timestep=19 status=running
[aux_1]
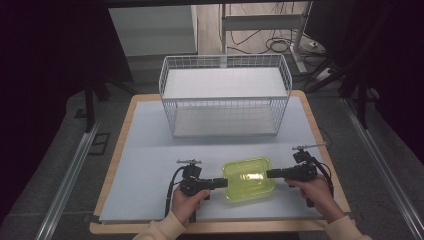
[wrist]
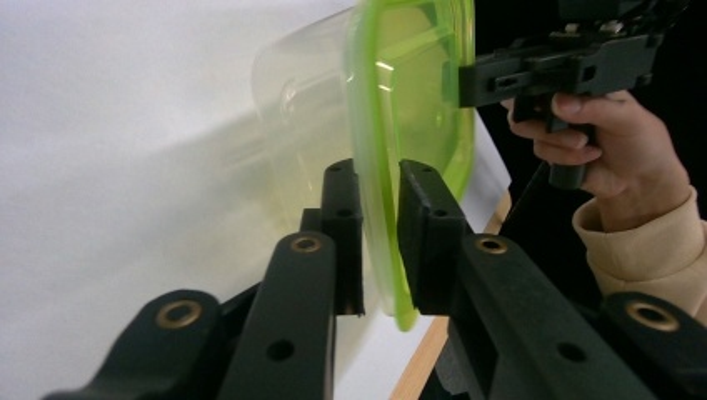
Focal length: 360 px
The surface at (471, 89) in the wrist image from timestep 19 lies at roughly 205 millimeters from the camera.
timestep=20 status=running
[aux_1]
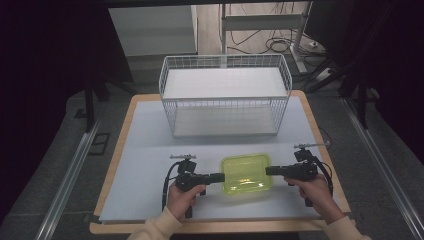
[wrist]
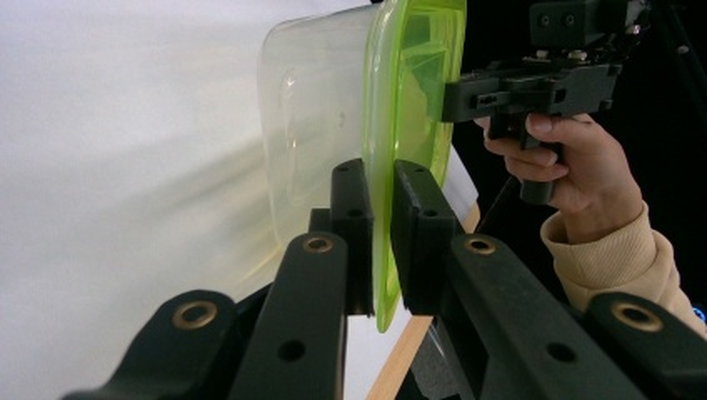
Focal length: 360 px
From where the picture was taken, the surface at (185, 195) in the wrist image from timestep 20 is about 157 millimeters away.
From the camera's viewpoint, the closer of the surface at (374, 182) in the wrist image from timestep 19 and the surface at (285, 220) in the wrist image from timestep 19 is the surface at (374, 182) in the wrist image from timestep 19.
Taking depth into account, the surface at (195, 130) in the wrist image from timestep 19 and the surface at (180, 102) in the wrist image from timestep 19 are 12 millimeters apart.
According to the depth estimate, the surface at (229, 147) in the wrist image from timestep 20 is 185 millimeters from the camera.
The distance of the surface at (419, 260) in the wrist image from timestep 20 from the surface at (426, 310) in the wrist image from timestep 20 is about 14 millimeters.
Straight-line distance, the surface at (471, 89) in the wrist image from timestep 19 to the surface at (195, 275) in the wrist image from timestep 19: 171 millimeters.
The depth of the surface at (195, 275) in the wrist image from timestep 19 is 121 millimeters.
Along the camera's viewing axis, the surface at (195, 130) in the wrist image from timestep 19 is 141 millimeters out.
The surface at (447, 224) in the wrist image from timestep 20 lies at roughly 81 millimeters from the camera.
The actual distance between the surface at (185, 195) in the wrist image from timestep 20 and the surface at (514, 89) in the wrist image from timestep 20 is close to 192 millimeters.
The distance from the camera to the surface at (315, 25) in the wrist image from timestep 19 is 230 millimeters.
